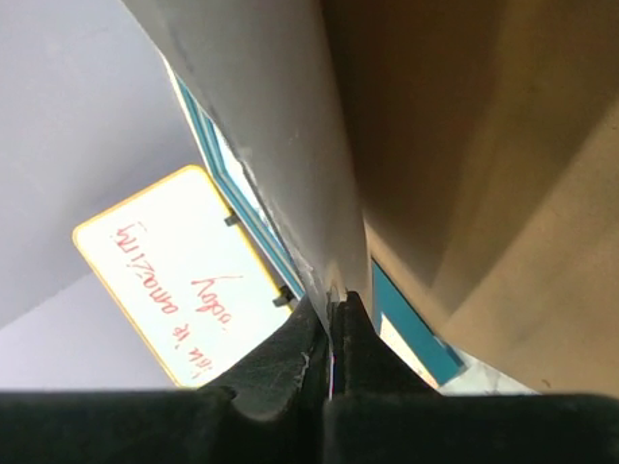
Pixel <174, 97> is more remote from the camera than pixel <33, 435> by 801 mm.
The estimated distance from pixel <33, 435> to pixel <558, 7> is 155 mm.
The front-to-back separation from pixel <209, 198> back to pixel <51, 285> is 215 mm.
